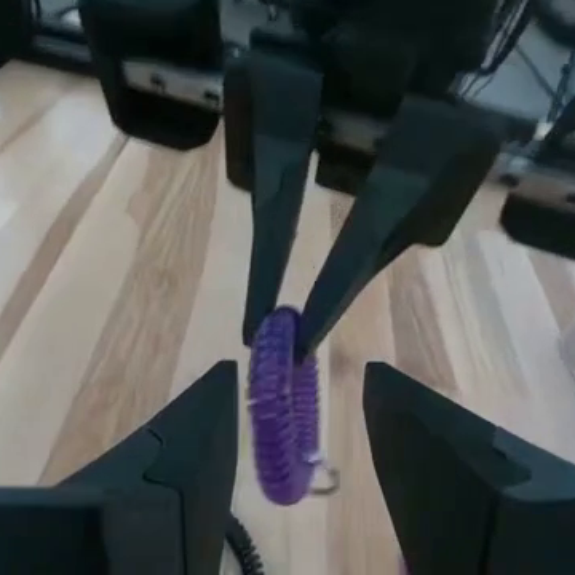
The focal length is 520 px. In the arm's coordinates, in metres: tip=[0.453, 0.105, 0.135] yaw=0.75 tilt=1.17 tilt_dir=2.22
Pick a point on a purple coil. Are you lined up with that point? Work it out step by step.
Purple coil: pixel (277, 438)
Where the gripper would land if lowered straight down: (287, 409)
Offset right in the image ≈ -0.001 m
Offset up in the image ≈ -0.006 m
Image right, in the arm's axes = (cos(yaw), sin(yaw)) = (cos(0.75), sin(0.75)) = (0.732, 0.682)
Image up, in the arm's axes = (-sin(yaw), cos(yaw)) = (-0.682, 0.732)
Move = offset right × image right + offset up × image up = -0.001 × (0.732, 0.682) + (-0.006) × (-0.682, 0.732) = (0.003, -0.005) m
New position = tip + move = (0.453, 0.105) + (0.003, -0.005) = (0.456, 0.100) m
Length of the move = √(0.003² + (-0.005)²) = 0.006 m
Lined up (within 0.02 m)? 0.006 < 0.02, so yes
